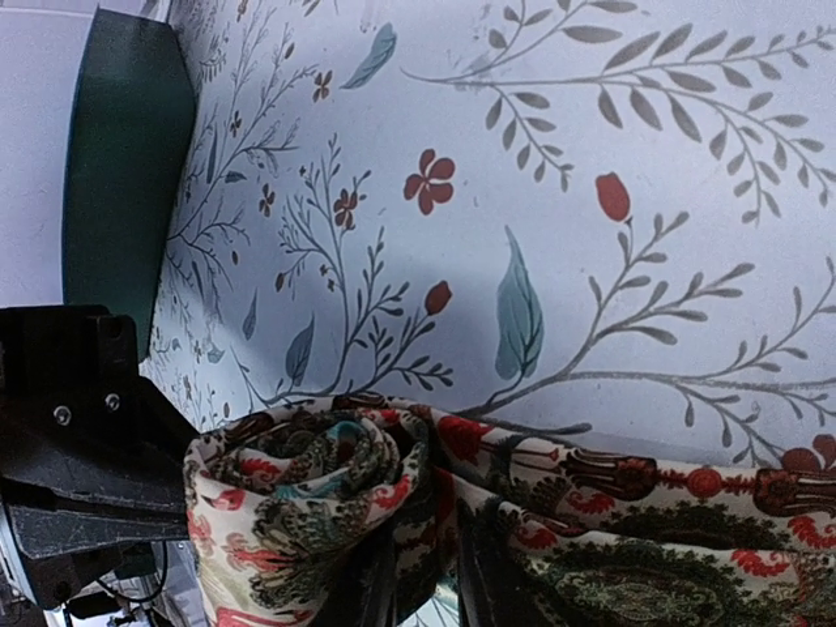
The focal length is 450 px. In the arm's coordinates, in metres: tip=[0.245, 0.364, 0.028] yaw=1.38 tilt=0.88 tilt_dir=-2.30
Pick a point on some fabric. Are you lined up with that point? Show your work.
Fabric: at (555, 534)
Spot straight below the gripper: (426, 538)
Offset right in the picture ≈ 0.028 m
Offset up in the picture ≈ 0.007 m
Picture right, in the arm's axes = (cos(yaw), sin(yaw)) = (cos(1.38), sin(1.38)) = (0.190, 0.982)
Picture up, in the arm's axes = (-sin(yaw), cos(yaw)) = (-0.982, 0.190)
Move = offset right · picture right + offset up · picture up = 0.028 · (0.190, 0.982) + 0.007 · (-0.982, 0.190) = (-0.002, 0.029) m
New position = tip + move = (0.245, 0.364) + (-0.002, 0.029) = (0.243, 0.393) m
Distance to move = √((-0.002)² + 0.029²) = 0.029 m
Lined up (within 0.02 m)? 0.029 ≥ 0.02, so no
